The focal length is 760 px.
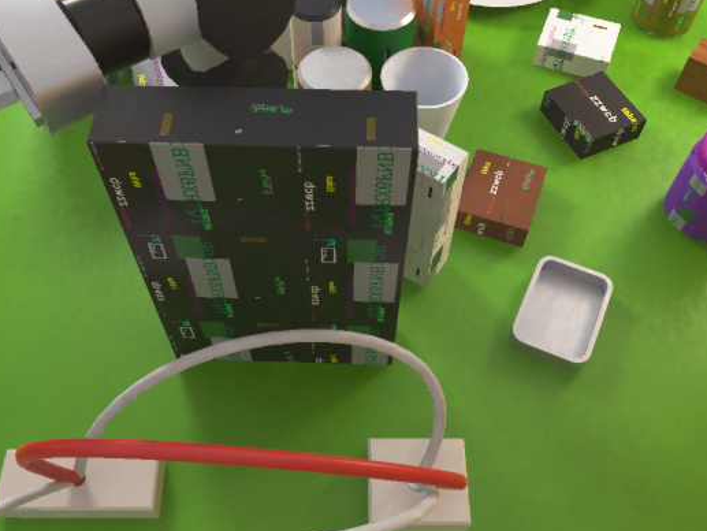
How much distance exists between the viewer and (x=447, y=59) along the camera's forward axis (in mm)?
823

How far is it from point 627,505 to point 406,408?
0.653 ft

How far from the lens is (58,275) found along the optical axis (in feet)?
2.464

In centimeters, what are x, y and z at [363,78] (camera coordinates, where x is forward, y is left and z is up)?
(75.0, -0.9, 18.2)

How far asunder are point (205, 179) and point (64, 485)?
0.930ft

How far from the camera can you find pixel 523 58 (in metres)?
0.929

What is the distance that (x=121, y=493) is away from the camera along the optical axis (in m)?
0.606

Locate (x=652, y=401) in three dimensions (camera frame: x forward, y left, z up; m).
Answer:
(0.686, -0.268, -0.122)

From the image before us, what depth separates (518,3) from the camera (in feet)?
3.114

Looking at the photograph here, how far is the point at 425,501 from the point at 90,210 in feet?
1.621

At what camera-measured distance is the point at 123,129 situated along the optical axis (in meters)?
0.463

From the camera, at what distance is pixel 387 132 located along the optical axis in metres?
0.464

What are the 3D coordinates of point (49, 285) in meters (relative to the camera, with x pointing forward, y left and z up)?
(0.745, 0.300, -0.020)

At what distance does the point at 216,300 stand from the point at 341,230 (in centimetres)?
14.1

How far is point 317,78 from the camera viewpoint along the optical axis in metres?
0.750

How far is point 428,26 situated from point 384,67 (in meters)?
0.081

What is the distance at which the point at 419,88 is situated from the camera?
0.860m
